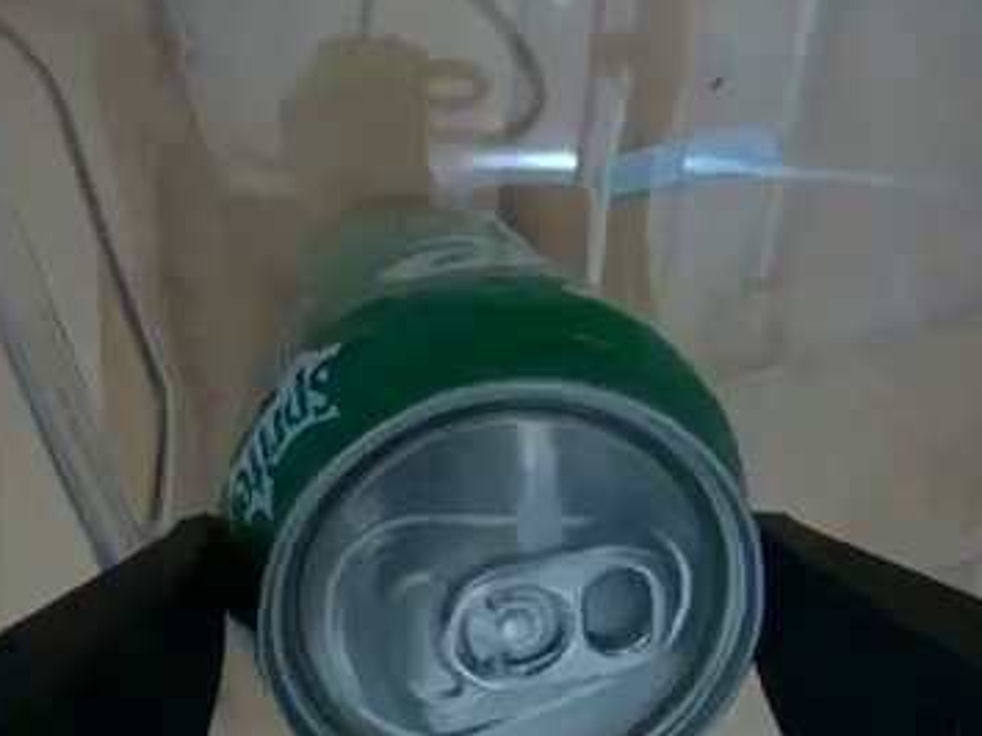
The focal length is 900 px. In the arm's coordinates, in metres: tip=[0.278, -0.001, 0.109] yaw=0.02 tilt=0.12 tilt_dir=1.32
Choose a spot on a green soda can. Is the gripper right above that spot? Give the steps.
Green soda can: at (510, 593)
Going straight down, the gripper lands at: (473, 562)
Gap right in the picture ≈ 0.003 m
Gap up in the picture ≈ 0.002 m
Picture right, in the arm's axes = (cos(yaw), sin(yaw)) = (cos(0.02), sin(0.02)) = (1.000, 0.020)
Picture up, in the arm's axes = (-sin(yaw), cos(yaw)) = (-0.020, 1.000)
Move = gap right × picture right + gap up × picture up = 0.003 × (1.000, 0.020) + 0.002 × (-0.020, 1.000) = (0.003, 0.002) m
Target = tip + move = (0.278, -0.001) + (0.003, 0.002) = (0.281, 0.001) m
Distance to move = √(0.003² + 0.002²) = 0.004 m
Lined up (within 0.02 m)? 0.004 < 0.02, so yes
